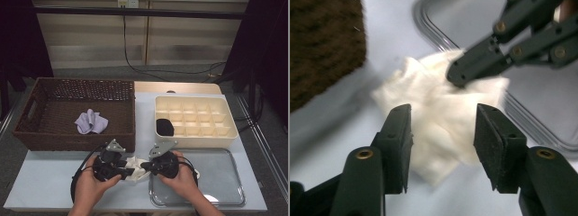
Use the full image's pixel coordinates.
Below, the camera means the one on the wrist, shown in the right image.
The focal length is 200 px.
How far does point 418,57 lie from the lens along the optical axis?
172 mm

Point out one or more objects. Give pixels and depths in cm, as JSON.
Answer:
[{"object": "cloth", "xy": [441, 112], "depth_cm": 11.1}]

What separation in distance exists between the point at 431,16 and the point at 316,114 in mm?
131

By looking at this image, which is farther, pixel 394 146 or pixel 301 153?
pixel 301 153

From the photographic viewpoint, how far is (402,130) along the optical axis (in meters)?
0.076

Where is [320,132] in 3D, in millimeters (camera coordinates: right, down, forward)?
(-76, 17, 131)

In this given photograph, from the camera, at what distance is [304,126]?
0.130 m

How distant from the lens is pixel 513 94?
179 millimetres

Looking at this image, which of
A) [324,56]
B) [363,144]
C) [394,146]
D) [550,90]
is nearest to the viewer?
[394,146]

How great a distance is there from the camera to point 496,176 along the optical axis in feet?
0.249

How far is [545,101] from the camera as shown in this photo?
18.5cm

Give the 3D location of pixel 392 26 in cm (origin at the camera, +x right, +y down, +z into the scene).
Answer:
(-3.6, -7.2, 17.6)

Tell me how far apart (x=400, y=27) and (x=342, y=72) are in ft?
0.228

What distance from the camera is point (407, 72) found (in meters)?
0.120

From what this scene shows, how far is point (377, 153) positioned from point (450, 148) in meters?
0.053

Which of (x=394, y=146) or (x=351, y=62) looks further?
(x=351, y=62)

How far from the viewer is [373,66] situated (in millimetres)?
158

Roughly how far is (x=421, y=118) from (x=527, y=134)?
0.330 ft
